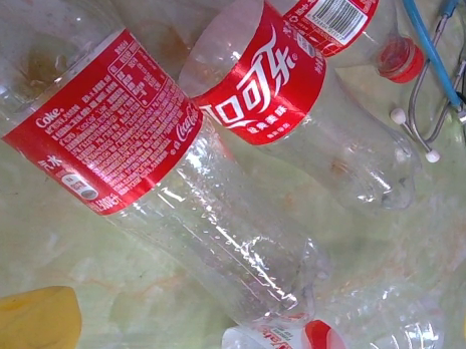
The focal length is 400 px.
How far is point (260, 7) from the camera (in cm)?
17.3
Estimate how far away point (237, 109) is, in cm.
18.2
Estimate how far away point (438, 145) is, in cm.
38.4
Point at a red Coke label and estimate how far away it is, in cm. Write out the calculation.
Position in the image: (121, 124)
Opposite edges: (58, 182), (167, 76)
Size in the image = √((167 − 58)² + (182 − 76)²) = 152 px
Real size ≈ 5.5 cm
Depth = focal length × real size ÷ size in the image = 400 × 5.5 ÷ 152 = 14.5 cm
